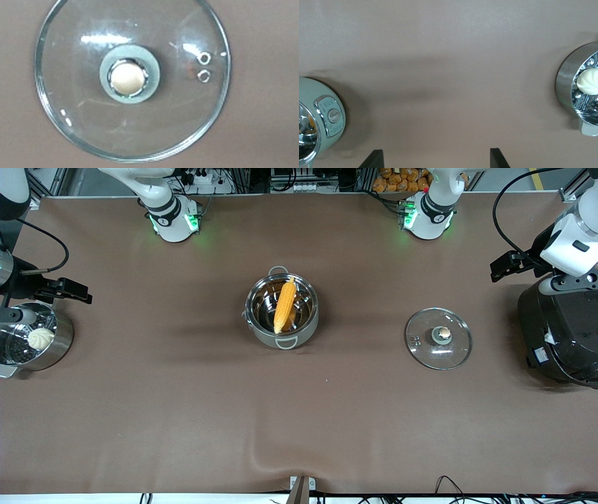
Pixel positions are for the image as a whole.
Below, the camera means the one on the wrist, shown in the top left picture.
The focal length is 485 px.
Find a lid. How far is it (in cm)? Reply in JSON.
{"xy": [131, 65], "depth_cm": 53.5}
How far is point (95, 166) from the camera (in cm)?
63.6
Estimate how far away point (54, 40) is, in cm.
59.3
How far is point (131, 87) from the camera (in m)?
0.536
